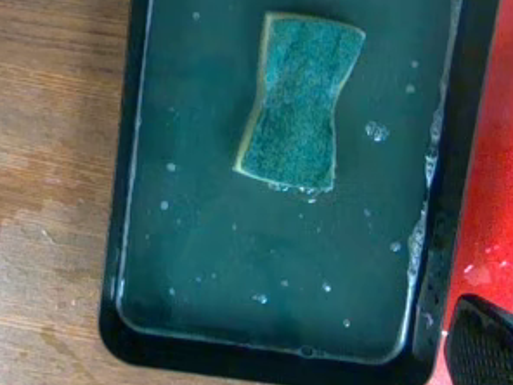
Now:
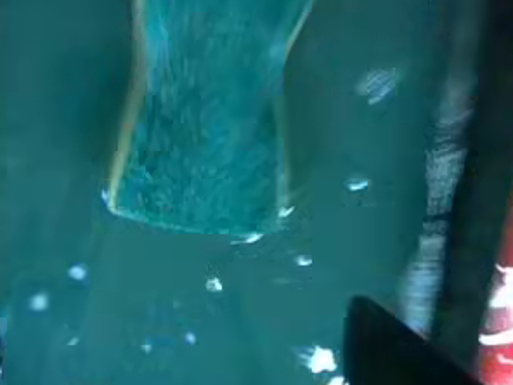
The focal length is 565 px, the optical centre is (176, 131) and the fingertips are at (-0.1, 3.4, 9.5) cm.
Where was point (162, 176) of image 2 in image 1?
[268, 152]
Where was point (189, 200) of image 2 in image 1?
[282, 165]
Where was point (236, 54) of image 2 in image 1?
[312, 89]
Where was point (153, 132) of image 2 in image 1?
[265, 128]
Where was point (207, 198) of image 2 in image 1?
[291, 164]
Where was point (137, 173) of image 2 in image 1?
[255, 149]
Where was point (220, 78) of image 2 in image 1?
[303, 101]
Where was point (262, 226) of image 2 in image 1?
[320, 183]
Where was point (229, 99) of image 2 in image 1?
[307, 112]
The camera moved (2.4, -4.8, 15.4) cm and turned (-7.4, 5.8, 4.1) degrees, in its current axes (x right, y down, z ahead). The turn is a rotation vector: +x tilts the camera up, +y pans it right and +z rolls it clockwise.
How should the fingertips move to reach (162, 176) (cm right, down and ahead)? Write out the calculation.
Match in image 1: (268, 152)
Lens distortion: small
Corrected for the turn = (268, 152) rotated by (7.4, -5.8, -4.1) degrees = (209, 74)
Disparity in y = 74 − 176 = -102 px
Pixels from centre = 74 − 131 = -57 px
Depth = (focal length × move down − pixels from centre × move ahead) / disparity = (565 × (-4.8) − (-57) × 15.4) / (-102) = (-2712 − (-877.8)) / (-102) = -1834.2 / (-102) = 18.0 cm
Right of the camera = (x − centre x) × depth / focal length = (162 − 176) × 18.0 / 565 = -0.4 cm
Down from the camera = (y − centre y) × depth / focal length = (176 − 131) × 18.0 / 565 = 1.4 cm
Offset = (right, down, depth) − fingertips = (-0.4, 1.4, 18.0) − (-0.1, 3.4, 9.5) = (-0.3, -2.0, 8.5) cm
Between the fingers? no
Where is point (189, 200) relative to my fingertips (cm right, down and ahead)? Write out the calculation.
Match in image 1: (282, 165)
Lens distortion: small
Corrected for the turn = (282, 165) rotated by (7.4, -5.8, -4.1) degrees = (223, 86)
Disparity in y = 86 − 200 = -114 px
Pixels from centre = 86 − 131 = -45 px
Depth = (focal length × move down − pixels from centre × move ahead) / disparity = (565 × (-4.8) − (-45) × 15.4) / (-114) = (-2712 − (-693)) / (-114) = -2019 / (-114) = 17.7 cm
Right of the camera = (x − centre x) × depth / focal length = (189 − 176) × 17.7 / 565 = 0.4 cm
Down from the camera = (y − centre y) × depth / focal length = (200 − 131) × 17.7 / 565 = 2.2 cm
Offset = (right, down, depth) − fingertips = (0.4, 2.2, 17.7) − (-0.1, 3.4, 9.5) = (0.5, -1.2, 8.2) cm
Between the fingers? no
